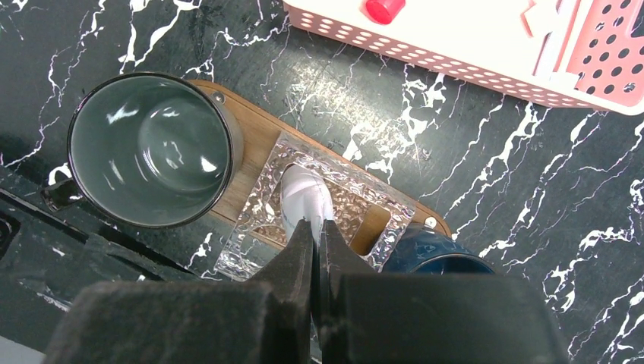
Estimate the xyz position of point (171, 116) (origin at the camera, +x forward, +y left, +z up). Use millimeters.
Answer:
(256, 118, 54)

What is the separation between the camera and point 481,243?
1.141 feet

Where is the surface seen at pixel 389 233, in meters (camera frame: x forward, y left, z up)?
(0.218, -0.045, -0.032)

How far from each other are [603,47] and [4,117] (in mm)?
516

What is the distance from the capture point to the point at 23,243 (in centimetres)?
29.9

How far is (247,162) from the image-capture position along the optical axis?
27.7 centimetres

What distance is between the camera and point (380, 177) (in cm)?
31.6

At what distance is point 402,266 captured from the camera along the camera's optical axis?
0.753 ft

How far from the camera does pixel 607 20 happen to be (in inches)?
11.26

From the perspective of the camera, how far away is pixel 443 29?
0.971 feet

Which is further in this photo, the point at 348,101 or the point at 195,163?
the point at 348,101

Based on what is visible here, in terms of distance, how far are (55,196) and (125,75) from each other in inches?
3.43

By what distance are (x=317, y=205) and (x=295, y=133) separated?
0.484 ft

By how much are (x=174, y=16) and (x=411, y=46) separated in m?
0.197

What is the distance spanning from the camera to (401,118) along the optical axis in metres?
0.312

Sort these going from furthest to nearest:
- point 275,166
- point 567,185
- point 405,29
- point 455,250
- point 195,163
point 567,185
point 405,29
point 195,163
point 455,250
point 275,166

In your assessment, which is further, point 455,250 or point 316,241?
point 455,250

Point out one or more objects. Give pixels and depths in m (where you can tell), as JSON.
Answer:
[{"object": "silvery-white toothpaste tube", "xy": [305, 196], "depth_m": 0.167}, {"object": "grey mug", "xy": [148, 148], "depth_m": 0.256}, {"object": "clear square box", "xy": [345, 199]}, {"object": "brown wooden tray", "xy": [254, 135], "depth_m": 0.274}, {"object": "pink basket", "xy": [456, 45]}, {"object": "blue mug", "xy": [433, 256], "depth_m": 0.219}]
